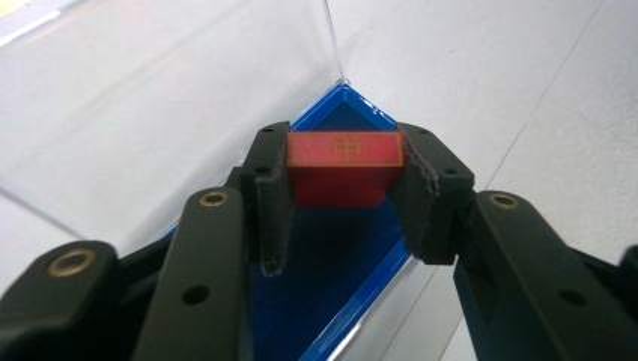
Is the surface at column 264, row 38 in excess of 100 mm from the lens? Yep.
camera to the surface at column 328, row 301 distance pls About 132 mm.
The surface at column 399, row 27 further away than the surface at column 190, row 190? Yep.
